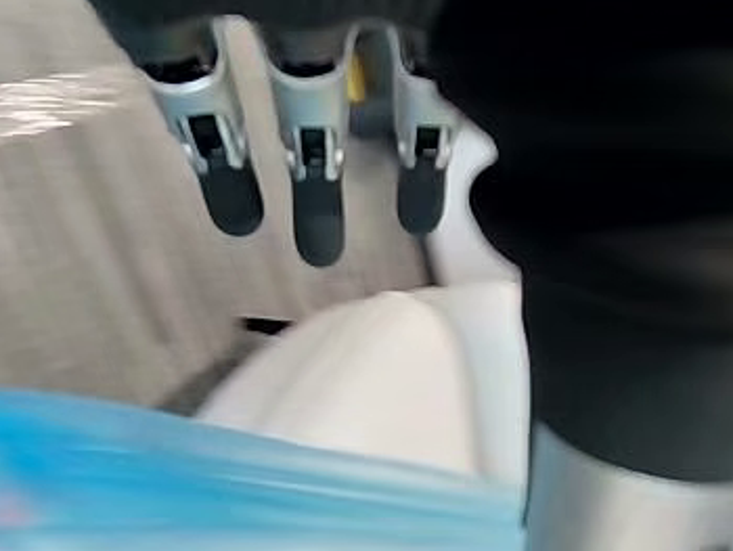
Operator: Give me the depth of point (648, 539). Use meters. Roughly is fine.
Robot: 0.06 meters
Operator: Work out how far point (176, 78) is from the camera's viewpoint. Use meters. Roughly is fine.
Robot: 0.14 meters
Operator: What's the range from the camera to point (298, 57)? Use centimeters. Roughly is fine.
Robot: 14 centimeters
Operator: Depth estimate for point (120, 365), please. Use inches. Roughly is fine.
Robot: 34 inches
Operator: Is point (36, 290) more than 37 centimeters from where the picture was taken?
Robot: yes
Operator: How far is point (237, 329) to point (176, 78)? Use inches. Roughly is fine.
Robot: 39 inches
